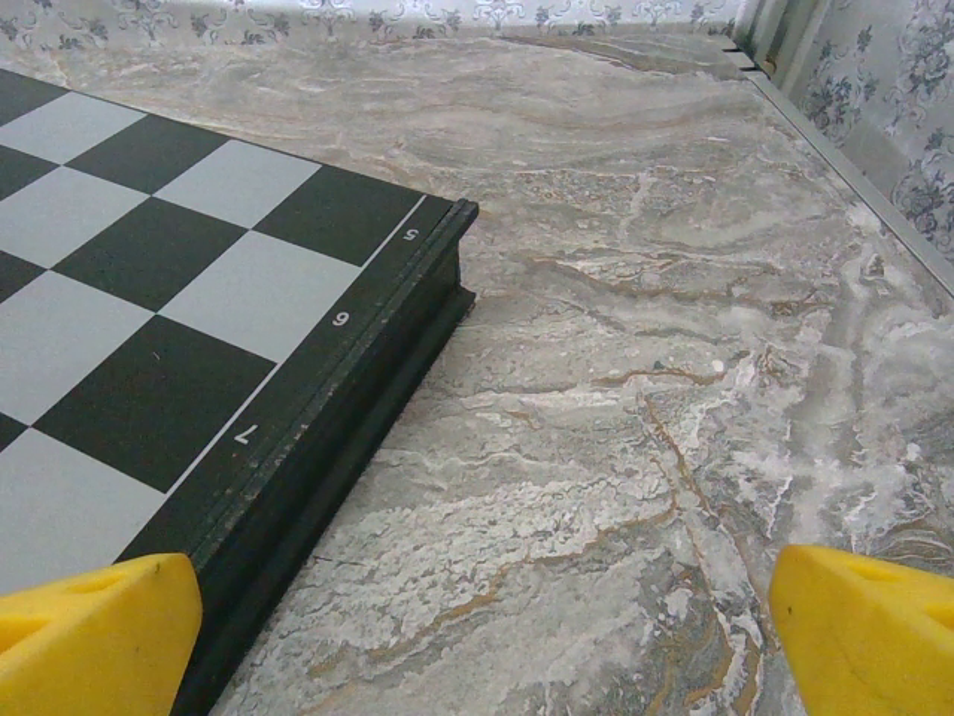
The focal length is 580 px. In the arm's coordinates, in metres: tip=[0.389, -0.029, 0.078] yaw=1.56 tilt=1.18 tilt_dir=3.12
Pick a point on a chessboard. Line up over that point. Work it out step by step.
Chessboard: pixel (227, 309)
Where the gripper would land: (479, 678)
Offset right in the picture ≈ -0.068 m
Offset up in the picture ≈ 0.079 m
Picture right, in the arm's axes = (cos(yaw), sin(yaw)) = (cos(1.56), sin(1.56)) = (0.011, 1.000)
Picture up, in the arm's axes = (-sin(yaw), cos(yaw)) = (-1.000, 0.011)
Move = offset right × picture right + offset up × picture up = -0.068 × (0.011, 1.000) + 0.079 × (-1.000, 0.011) = (-0.080, -0.067) m
Target = tip + move = (0.389, -0.029) + (-0.080, -0.067) = (0.309, -0.096) m
Length of the move = √((-0.080)² + (-0.067)²) = 0.104 m
Already lined up (within 0.02 m)? 0.104 ≥ 0.02, so no
